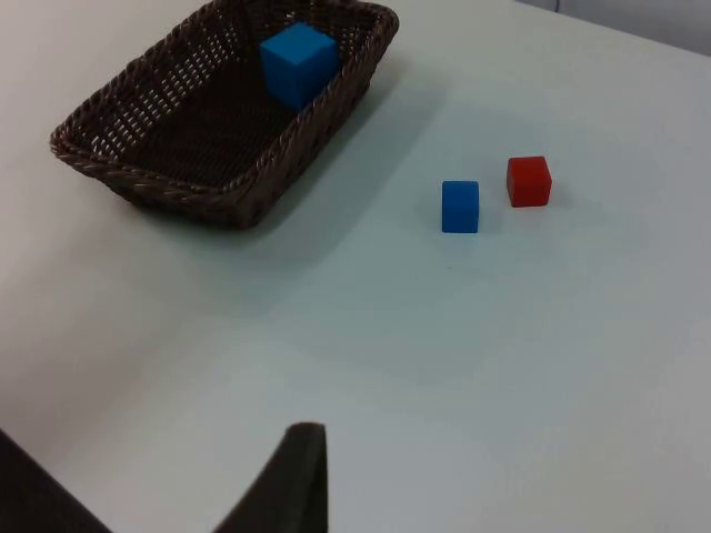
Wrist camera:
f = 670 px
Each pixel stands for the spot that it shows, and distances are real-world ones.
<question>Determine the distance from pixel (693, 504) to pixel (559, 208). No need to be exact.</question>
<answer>Roughly 25cm</answer>
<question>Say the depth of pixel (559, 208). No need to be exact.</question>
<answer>Roughly 55cm</answer>
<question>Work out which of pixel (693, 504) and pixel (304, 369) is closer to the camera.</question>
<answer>Pixel (693, 504)</answer>
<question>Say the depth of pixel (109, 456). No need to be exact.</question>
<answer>Roughly 43cm</answer>
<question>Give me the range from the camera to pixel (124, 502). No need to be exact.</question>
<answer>Roughly 41cm</answer>
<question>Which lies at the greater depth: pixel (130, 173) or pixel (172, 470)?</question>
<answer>Pixel (130, 173)</answer>
